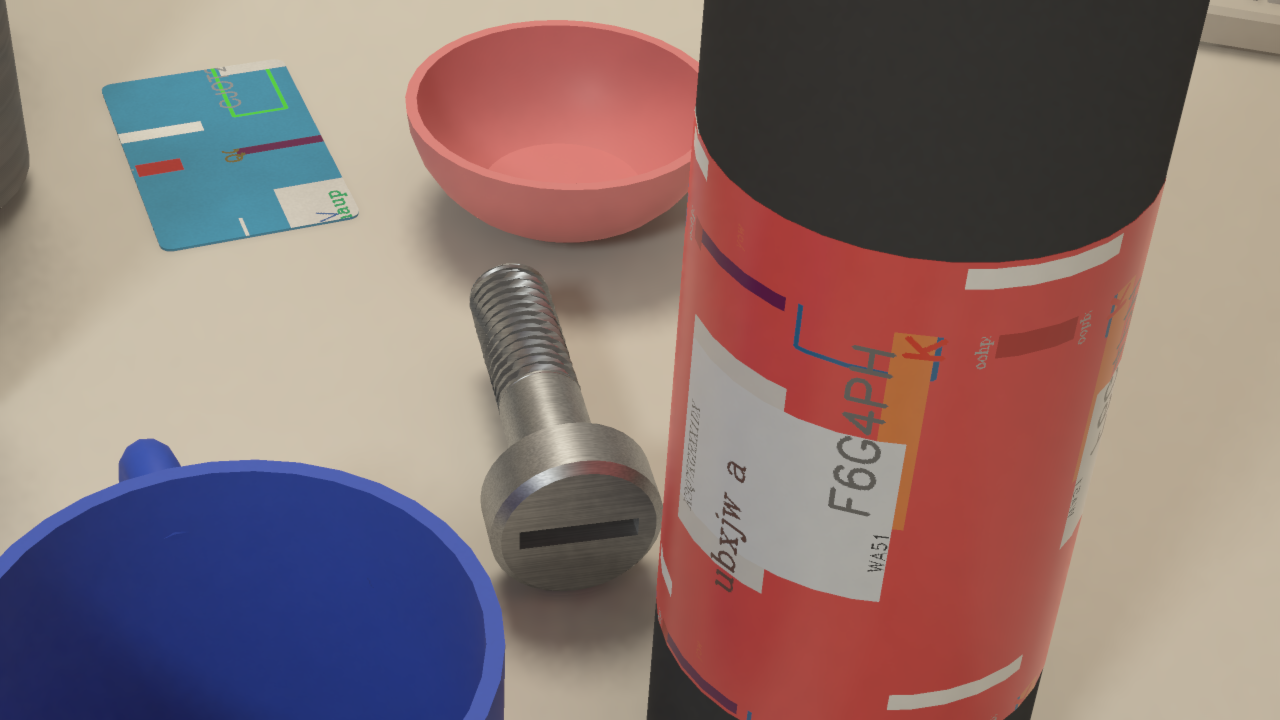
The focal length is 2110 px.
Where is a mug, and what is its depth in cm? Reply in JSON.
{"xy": [246, 601], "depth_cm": 38.2}
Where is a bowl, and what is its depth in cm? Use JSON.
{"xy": [557, 127], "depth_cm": 59.7}
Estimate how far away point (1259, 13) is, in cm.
65.6
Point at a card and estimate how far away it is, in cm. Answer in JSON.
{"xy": [226, 155], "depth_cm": 58.8}
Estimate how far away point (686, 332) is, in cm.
35.5
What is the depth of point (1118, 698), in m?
0.447
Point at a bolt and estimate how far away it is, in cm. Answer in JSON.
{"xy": [556, 461], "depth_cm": 44.0}
